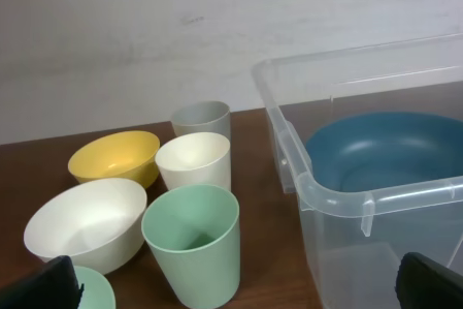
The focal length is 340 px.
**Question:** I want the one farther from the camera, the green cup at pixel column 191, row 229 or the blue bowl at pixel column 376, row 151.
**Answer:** The blue bowl.

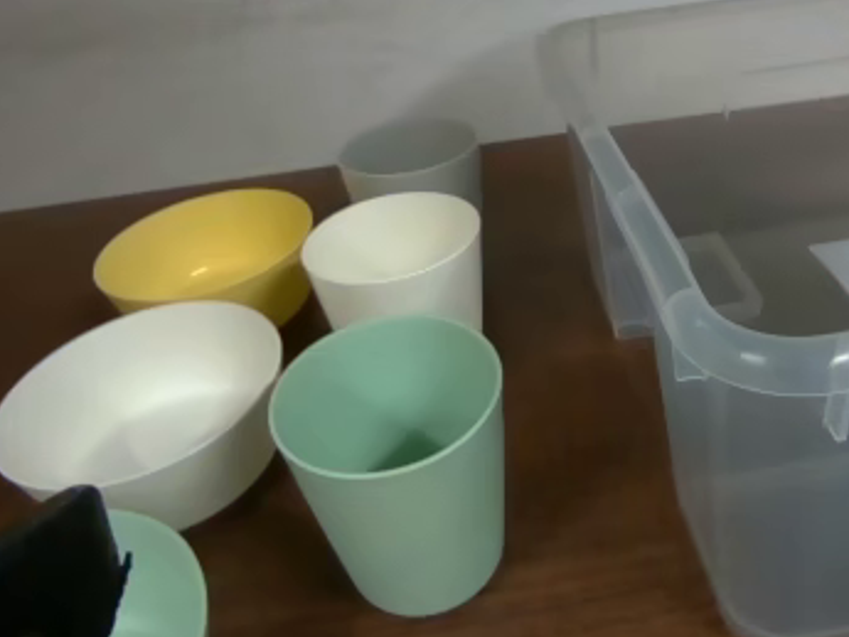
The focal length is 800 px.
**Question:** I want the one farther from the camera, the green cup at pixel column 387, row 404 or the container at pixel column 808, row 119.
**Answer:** The container.

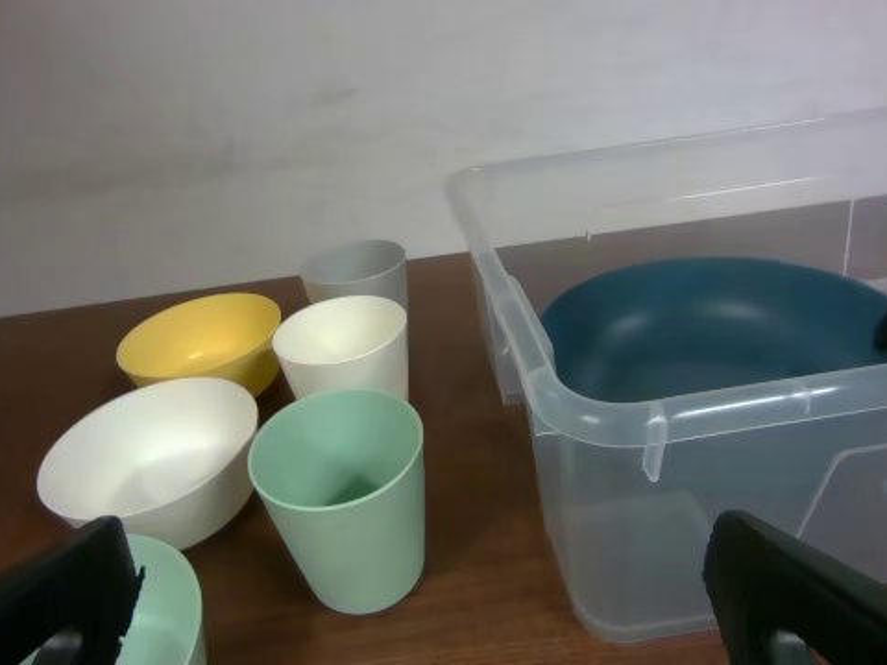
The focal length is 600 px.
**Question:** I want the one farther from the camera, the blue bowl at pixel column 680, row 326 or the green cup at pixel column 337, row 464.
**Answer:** The blue bowl.

